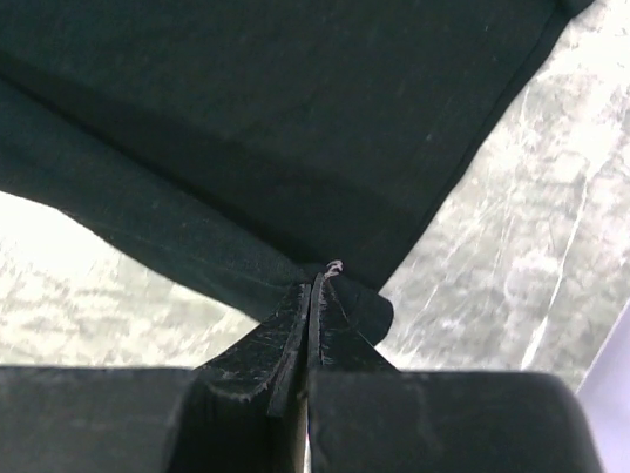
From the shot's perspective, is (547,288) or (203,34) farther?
(547,288)

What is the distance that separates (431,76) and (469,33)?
0.093 ft

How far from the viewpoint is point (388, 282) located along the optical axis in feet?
0.789

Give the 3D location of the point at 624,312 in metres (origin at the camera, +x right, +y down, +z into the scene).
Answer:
(0.175, 0.043, 0.254)

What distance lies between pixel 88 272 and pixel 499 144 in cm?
21.6

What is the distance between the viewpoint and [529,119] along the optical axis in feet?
0.764

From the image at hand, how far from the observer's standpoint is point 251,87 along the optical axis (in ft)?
0.716

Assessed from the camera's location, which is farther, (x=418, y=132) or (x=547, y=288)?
(x=547, y=288)

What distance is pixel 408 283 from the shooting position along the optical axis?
0.792ft

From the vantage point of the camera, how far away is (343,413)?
32 millimetres

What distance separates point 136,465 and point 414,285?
8.71 inches

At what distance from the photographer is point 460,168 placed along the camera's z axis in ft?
0.762

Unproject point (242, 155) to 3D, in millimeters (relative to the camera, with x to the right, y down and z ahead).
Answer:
(-35, -39, 223)

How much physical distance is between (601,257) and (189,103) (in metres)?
0.231

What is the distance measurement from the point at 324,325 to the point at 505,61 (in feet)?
0.615

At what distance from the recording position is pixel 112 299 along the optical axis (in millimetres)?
231

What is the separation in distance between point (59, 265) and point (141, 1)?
13.0 centimetres

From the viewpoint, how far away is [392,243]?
236 mm

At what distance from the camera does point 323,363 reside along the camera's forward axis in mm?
81

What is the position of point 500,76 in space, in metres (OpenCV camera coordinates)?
(0.093, -0.080, 0.226)

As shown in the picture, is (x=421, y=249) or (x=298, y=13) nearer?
(x=298, y=13)
